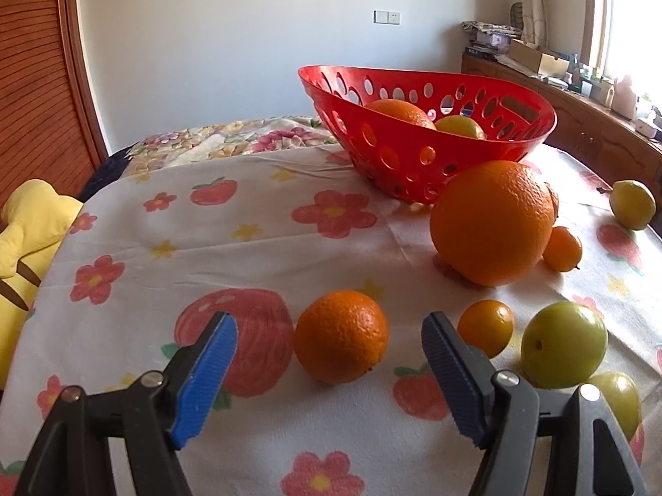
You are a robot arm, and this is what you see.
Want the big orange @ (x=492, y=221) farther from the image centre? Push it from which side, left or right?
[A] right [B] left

B

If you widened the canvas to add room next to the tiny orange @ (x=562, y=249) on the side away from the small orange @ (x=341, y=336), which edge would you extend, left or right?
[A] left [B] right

B

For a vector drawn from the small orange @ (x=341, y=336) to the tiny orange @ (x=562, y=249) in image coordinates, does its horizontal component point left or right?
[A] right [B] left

A

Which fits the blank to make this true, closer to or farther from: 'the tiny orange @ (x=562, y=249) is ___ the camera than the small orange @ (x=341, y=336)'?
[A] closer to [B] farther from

B

